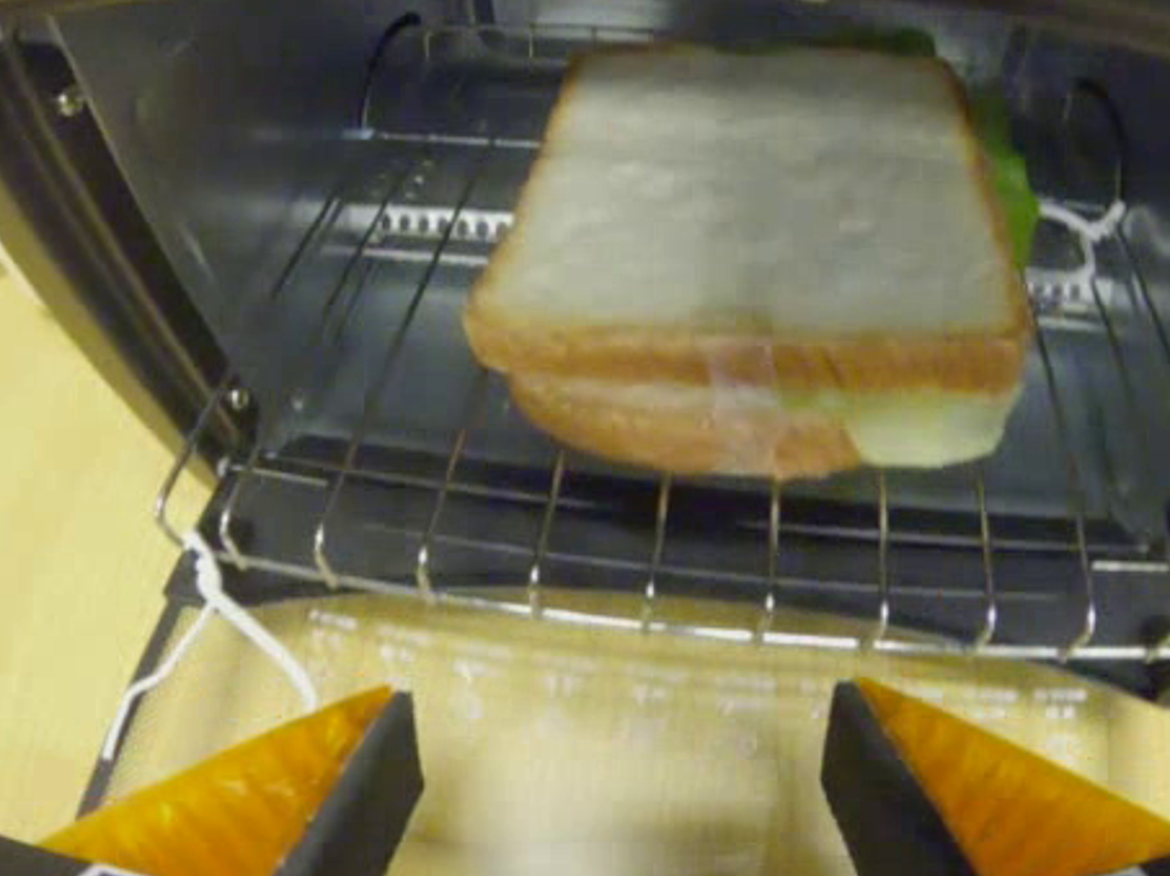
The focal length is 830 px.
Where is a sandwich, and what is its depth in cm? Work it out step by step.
Pixel: (755, 251)
Edges: (490, 256), (1022, 270)
Size in the image = √((1022 - 490)² + (270 - 256)²) = 532 px
Actual size ≈ 9.7 cm
Distance = focal length × actual size / size in the image = 830 × 9.7 / 532 = 15.1 cm
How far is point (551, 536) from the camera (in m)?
0.187
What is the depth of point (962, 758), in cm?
11.2
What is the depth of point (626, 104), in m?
0.177
